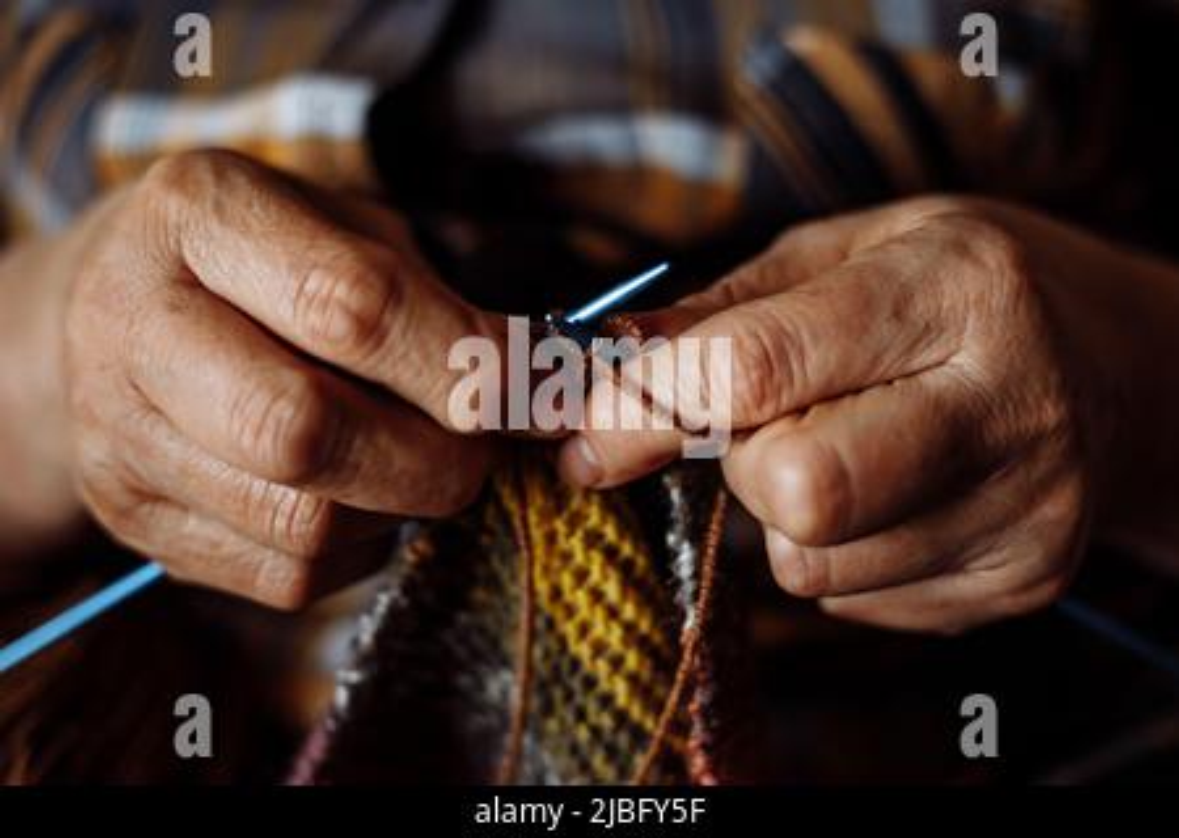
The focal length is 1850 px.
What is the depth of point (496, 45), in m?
0.59
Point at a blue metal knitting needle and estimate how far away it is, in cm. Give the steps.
Pixel: (617, 294)
Endpoints: (567, 320), (669, 263)
Apparent span = √((669 - 567)² + (320 - 263)²) = 117 px
Actual span ≈ 2.7 cm
Distance from the camera = focal length · actual span / apparent span = 1850 · 2.7 / 117 = 42.7 cm
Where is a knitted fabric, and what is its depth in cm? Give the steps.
Pixel: (541, 642)
Endpoints: (294, 773), (713, 559)
Apparent span = √((713 - 294)² + (773 - 559)²) = 470 px
Actual span ≈ 12.2 cm
Distance from the camera = focal length · actual span / apparent span = 1850 · 12.2 / 470 = 48.0 cm
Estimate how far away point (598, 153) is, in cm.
59.0
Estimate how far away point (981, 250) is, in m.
0.44
